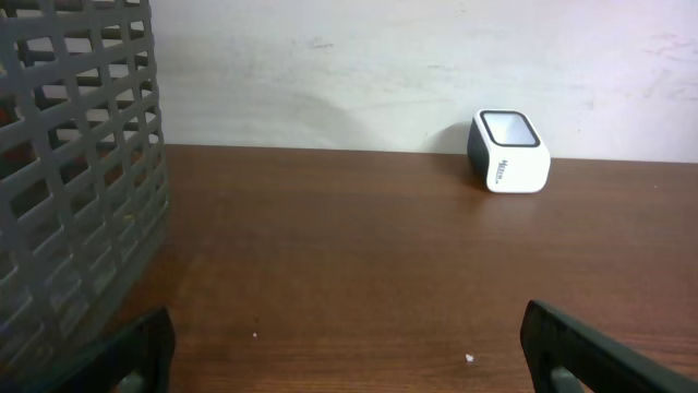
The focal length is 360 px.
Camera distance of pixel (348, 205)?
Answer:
Maybe 46.8 cm.
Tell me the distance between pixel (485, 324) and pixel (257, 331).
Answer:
I'd say 19.5 cm.
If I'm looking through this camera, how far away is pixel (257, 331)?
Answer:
Estimated at 29.2 cm.
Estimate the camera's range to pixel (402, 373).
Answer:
Somewhere near 26.5 cm.
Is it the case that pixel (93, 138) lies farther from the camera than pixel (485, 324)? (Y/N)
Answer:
N
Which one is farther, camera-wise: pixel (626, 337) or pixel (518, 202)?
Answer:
Farther: pixel (518, 202)
